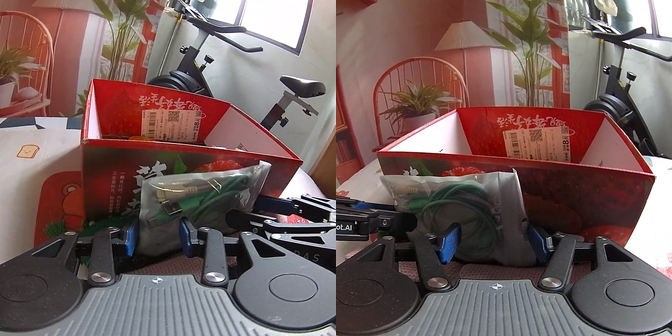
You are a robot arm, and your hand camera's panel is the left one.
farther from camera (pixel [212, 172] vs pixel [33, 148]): Pixel [33, 148]
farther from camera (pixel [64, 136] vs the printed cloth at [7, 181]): Pixel [64, 136]
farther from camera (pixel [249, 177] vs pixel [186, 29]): Pixel [186, 29]
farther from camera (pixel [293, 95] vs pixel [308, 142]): Pixel [308, 142]
